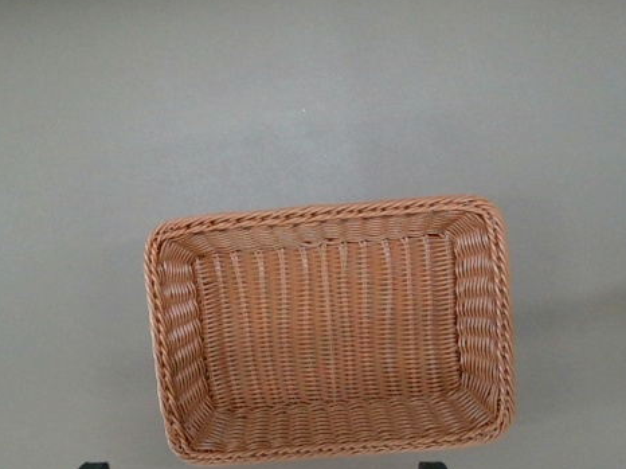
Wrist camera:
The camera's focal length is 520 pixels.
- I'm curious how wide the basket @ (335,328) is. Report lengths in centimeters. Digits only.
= 23.9
